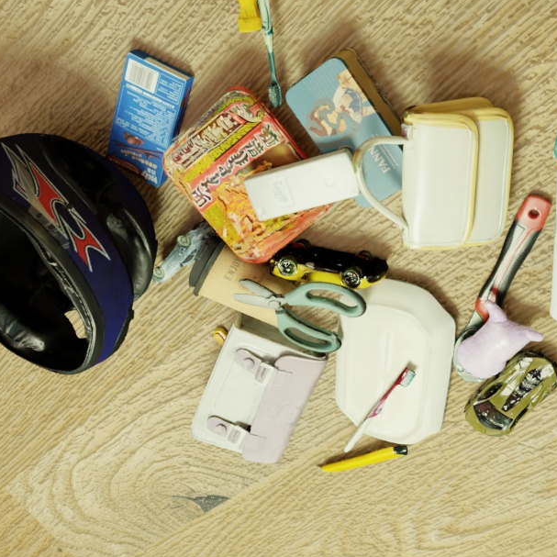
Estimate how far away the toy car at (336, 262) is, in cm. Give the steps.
Edge pixels: (273, 255), (385, 276)
True span across the view ~ 14.6 cm
Span in the image = sqrt((385 - 273)**2 + (276 - 255)**2) = 114 px
Focal length ~ 840 px
Depth = focal length * true span / span in the image = 840 * 14.6 / 114 = 107.6 cm
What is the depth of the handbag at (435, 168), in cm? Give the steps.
Edge pixels: (353, 162), (512, 162)
True span across the view ~ 17.7 cm
Span in the image = 512 - 353 = 159 px
Depth = focal length * true span / span in the image = 840 * 17.7 / 159 = 93.5 cm
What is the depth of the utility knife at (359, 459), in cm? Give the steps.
Edge pixels: (323, 471), (407, 448)
True span across the view ~ 12.9 cm
Span in the image = sqrt((407 - 323)**2 + (471 - 448)**2) = 87 px
Depth = focal length * true span / span in the image = 840 * 12.9 / 87 = 124.6 cm
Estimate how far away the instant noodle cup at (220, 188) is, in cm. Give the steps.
Edge pixels: (200, 117), (301, 234)
True span across the view ~ 19.2 cm
Span in the image = sqrt((301 - 200)**2 + (234 - 117)**2) = 155 px
Depth = focal length * true span / span in the image = 840 * 19.2 / 155 = 104.1 cm
